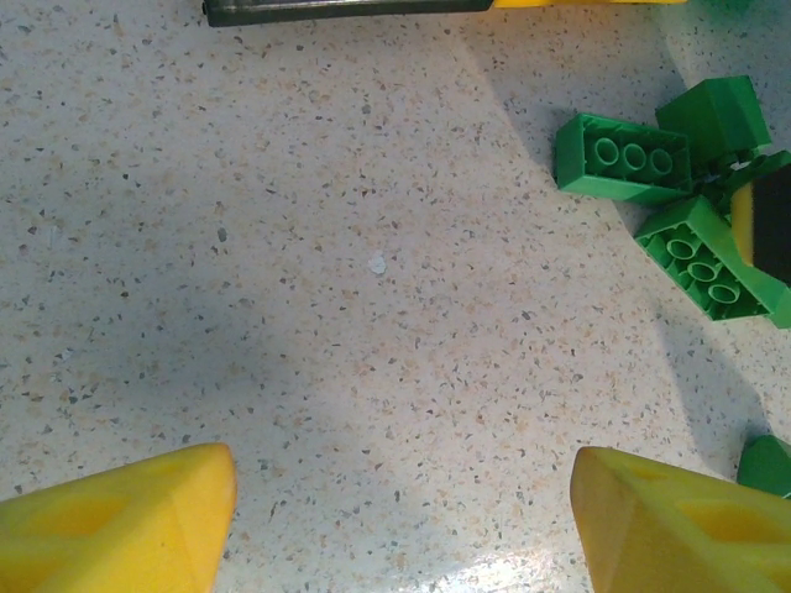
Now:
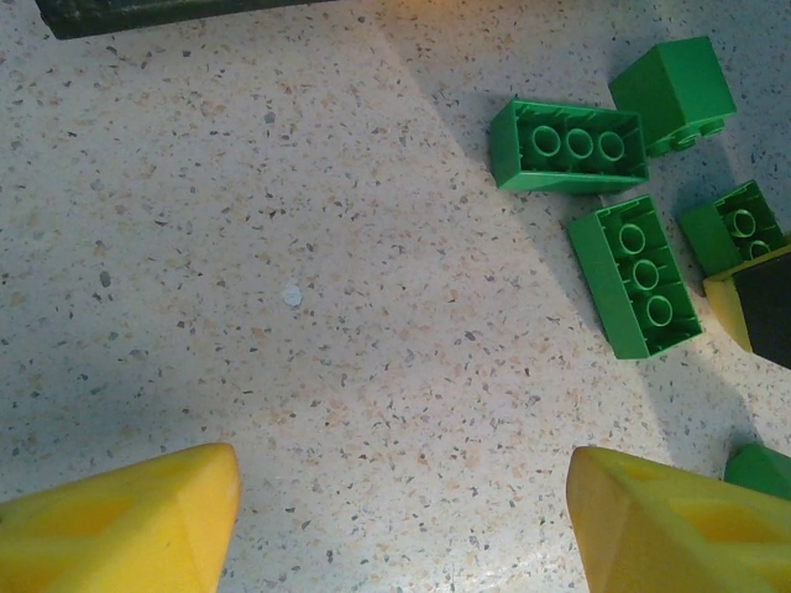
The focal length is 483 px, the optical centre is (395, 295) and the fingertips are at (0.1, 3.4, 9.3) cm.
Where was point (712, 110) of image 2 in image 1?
[750, 139]
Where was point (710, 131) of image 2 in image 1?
[745, 157]
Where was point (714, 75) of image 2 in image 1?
[752, 108]
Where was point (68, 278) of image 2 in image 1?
[192, 231]
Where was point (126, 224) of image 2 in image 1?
[242, 189]
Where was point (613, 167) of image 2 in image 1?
[661, 180]
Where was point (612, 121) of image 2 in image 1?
[663, 140]
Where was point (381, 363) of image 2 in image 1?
[449, 331]
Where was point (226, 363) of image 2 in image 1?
[319, 318]
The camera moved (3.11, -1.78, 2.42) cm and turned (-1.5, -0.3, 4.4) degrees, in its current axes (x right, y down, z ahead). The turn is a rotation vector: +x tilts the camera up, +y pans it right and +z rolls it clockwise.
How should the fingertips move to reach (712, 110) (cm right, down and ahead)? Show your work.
In image 1: (750, 139)
Lens distortion: small
With the camera's turn undone = (750, 139) rotated by (1.5, 0.3, -4.4) degrees = (744, 97)
Parallax in x = 744 - 712 = 32 px
Pixels from centre = 744 - 395 = 349 px
Depth = (focal length * move right - pixels from centre * move ahead) / parallax = (483 * 3.11 - 349 * 2.42) / 32 = (1502.13 - 844.58) / 32 = 657.55 / 32 = 20.5 cm
Right of the camera ≈ 13.7 cm
Down from the camera ≈ -8.0 cm
Offset = (right, down, depth) - fingertips = (13.7, -8.0, 20.5) - (0.1, 3.4, 9.3) = (13.6, -11.4, 11.2) cm
Between the fingers? no
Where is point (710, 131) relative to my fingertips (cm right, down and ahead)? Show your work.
In image 1: (745, 157)
Lens distortion: small
With the camera's turn undone = (745, 157) rotated by (1.5, 0.3, -4.4) degrees = (740, 116)
Parallax in x = 740 - 710 = 30 px
Pixels from centre = 740 - 395 = 345 px
Depth = (focal length * move right - pixels from centre * move ahead) / parallax = (483 * 3.11 - 345 * 2.42) / 30 = (1502.13 - 834.9) / 30 = 667.23 / 30 = 22.2 cm
Right of the camera ≈ 14.7 cm
Down from the camera ≈ -7.7 cm
Offset = (right, down, depth) - fingertips = (14.7, -7.7, 22.2) - (0.1, 3.4, 9.3) = (14.6, -11.1, 12.9) cm
Between the fingers? no
